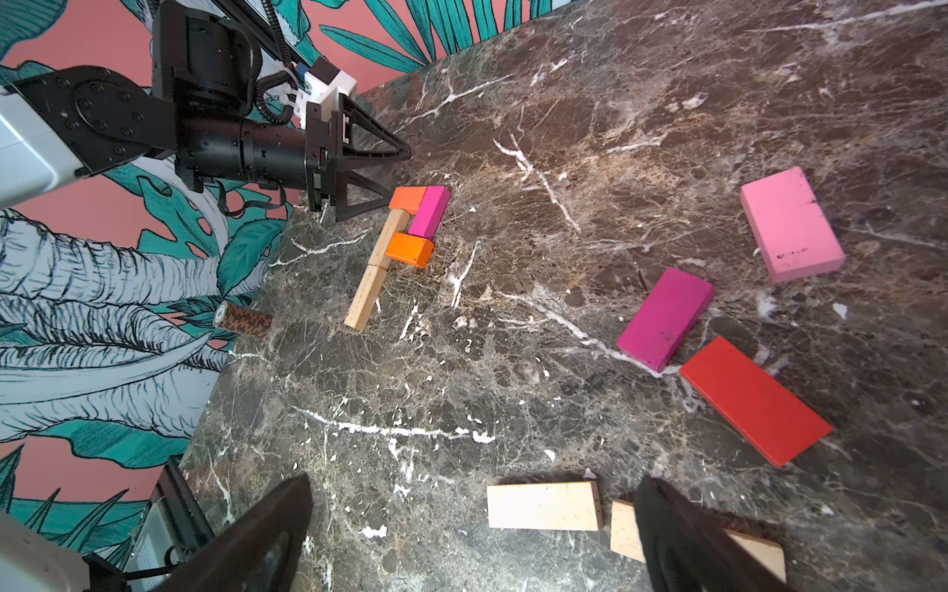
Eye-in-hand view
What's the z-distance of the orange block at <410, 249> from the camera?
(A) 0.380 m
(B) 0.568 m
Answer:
A
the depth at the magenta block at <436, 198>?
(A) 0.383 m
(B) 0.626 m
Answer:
A
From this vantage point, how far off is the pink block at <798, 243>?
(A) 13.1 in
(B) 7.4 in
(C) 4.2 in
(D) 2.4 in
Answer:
B
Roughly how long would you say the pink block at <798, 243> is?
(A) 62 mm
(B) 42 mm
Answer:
A
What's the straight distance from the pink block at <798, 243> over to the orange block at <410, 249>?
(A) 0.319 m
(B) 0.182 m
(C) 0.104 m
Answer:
A
